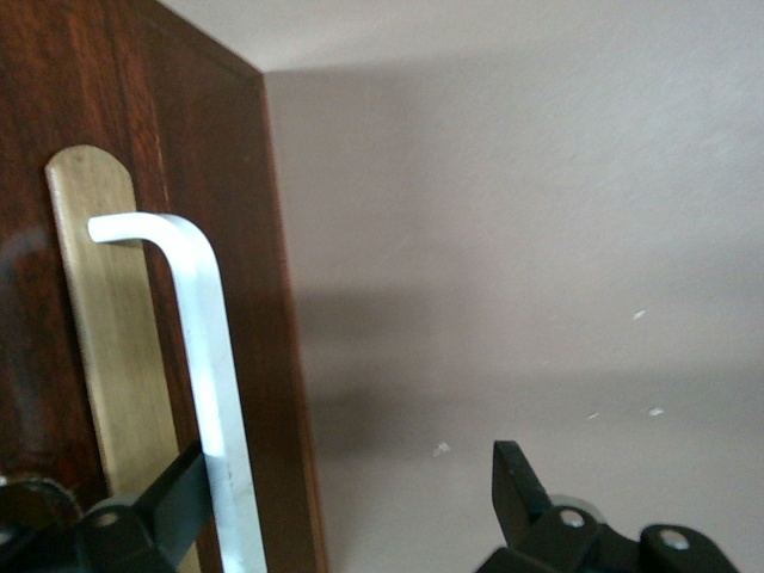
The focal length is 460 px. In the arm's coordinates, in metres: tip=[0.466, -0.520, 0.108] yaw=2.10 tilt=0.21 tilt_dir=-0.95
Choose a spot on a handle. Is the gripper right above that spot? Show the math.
Handle: at (215, 358)
Where the gripper would land: (410, 373)
Error right in the image: about -0.031 m
Error up in the image: about 0.047 m
Image right, in the arm's axes = (cos(yaw), sin(yaw)) = (cos(2.10), sin(2.10)) = (-0.505, 0.863)
Image up, in the arm's axes = (-sin(yaw), cos(yaw)) = (-0.863, -0.505)
Move = error right * image right + error up * image up = -0.031 * (-0.505, 0.863) + 0.047 * (-0.863, -0.505) = (-0.025, -0.050) m
New position = tip + move = (0.466, -0.520) + (-0.025, -0.050) = (0.441, -0.570) m
Length of the move = sqrt((-0.025)^2 + (-0.050)^2) = 0.056 m
Lined up (within 0.02 m)? 0.056 >= 0.02, so no
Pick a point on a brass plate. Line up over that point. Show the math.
Brass plate: at (114, 346)
Where the gripper would land: (410, 373)
Error right in the image: about -0.067 m
Error up in the image: about 0.050 m
Image right, in the arm's axes = (cos(yaw), sin(yaw)) = (cos(2.10), sin(2.10)) = (-0.505, 0.863)
Image up, in the arm's axes = (-sin(yaw), cos(yaw)) = (-0.863, -0.505)
Move = error right * image right + error up * image up = -0.067 * (-0.505, 0.863) + 0.050 * (-0.863, -0.505) = (-0.009, -0.083) m
New position = tip + move = (0.466, -0.520) + (-0.009, -0.083) = (0.457, -0.603) m
Length of the move = sqrt((-0.009)^2 + (-0.083)^2) = 0.083 m
Already lined up (within 0.02 m)? 0.083 >= 0.02, so no
